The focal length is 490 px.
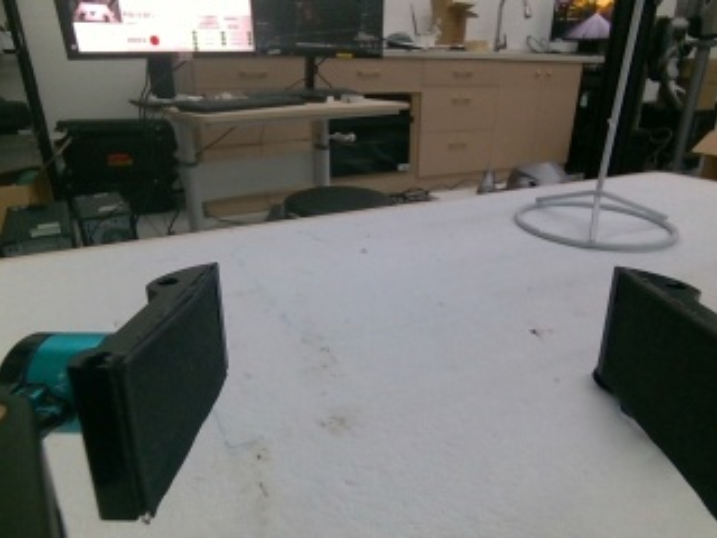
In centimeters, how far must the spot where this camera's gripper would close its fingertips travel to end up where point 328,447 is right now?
9.9

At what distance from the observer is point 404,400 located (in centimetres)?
21.4

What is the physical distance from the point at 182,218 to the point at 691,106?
3149 mm

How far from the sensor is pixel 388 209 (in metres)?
0.487

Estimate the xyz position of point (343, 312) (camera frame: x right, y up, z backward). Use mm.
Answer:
(-8, -26, -288)

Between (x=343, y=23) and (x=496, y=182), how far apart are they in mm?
1612

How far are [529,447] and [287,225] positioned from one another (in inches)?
11.99

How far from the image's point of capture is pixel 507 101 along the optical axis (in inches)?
124.09

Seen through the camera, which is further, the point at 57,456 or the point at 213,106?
the point at 213,106

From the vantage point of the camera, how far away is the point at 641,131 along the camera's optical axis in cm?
303.2

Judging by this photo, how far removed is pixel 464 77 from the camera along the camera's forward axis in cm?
296.6

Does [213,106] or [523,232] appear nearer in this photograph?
[523,232]

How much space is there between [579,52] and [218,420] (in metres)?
4.036

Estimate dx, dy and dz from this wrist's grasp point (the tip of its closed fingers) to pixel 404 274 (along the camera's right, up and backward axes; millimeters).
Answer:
(21, 4, -226)

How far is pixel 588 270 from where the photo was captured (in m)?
0.349

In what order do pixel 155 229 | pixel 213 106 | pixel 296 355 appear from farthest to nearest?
pixel 155 229
pixel 213 106
pixel 296 355

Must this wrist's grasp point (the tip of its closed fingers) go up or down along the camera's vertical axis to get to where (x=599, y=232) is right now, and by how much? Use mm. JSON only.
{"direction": "up", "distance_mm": 40}

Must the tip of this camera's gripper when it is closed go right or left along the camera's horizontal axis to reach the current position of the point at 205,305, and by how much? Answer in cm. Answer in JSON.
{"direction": "left", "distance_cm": 3.9}

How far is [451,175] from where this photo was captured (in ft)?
10.426

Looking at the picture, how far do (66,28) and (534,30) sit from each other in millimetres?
3037

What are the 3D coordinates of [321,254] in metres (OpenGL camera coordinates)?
(-0.028, 0.011, -0.375)

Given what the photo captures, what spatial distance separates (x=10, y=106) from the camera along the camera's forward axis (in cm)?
241.5

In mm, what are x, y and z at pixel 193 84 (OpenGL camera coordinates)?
(-791, 890, -2343)

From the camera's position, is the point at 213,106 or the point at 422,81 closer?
the point at 213,106

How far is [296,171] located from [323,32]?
55.0 centimetres

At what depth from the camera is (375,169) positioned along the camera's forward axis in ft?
9.717

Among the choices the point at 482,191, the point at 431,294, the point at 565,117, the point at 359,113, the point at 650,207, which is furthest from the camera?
the point at 565,117
